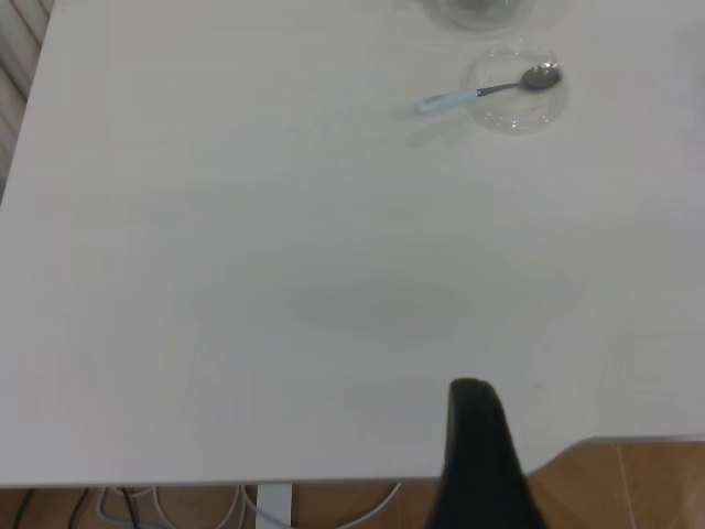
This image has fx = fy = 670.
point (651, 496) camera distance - 1335 millimetres
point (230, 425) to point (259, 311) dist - 85 millimetres
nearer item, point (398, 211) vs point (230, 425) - point (230, 425)
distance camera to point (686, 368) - 465 millimetres
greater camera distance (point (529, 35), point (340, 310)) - point (529, 35)
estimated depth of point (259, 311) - 495 millimetres
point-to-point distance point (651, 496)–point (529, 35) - 1069 millimetres
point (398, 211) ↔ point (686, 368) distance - 233 millimetres
